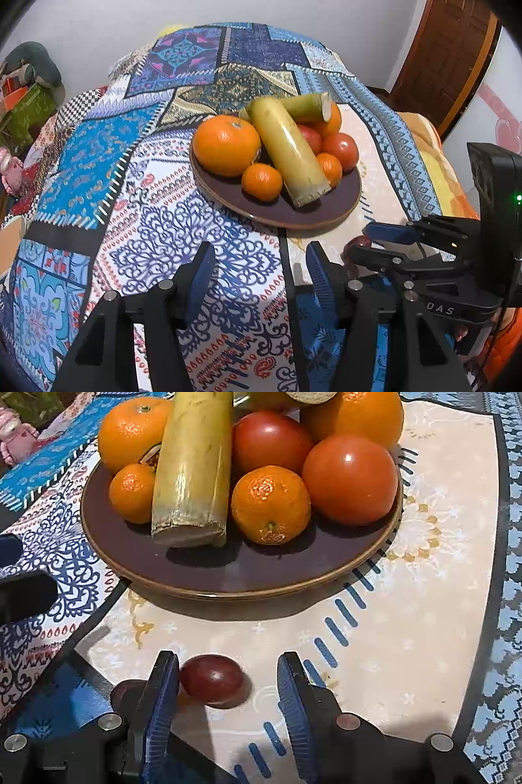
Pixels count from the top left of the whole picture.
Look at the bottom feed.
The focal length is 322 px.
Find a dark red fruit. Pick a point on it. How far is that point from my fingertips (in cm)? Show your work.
Where the fingertips would meet: pixel (227, 673), depth ≈ 12.9 cm
Dark red fruit: pixel (213, 680), depth ≈ 11.5 cm
Forward = object depth − fingertip depth = 11.5 − 12.9 = -1.4 cm
Right of the fingertips ≈ -0.6 cm
Down from the fingertips ≈ -0.1 cm
Total distance = √(forward² + right² + down²) = √((-1.4)² + (-0.6)² + (-0.1)²) = 1.5 cm
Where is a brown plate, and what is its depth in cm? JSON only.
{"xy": [235, 573], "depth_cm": 14.5}
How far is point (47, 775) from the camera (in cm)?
6.1
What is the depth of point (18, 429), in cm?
73.9
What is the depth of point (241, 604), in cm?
14.5
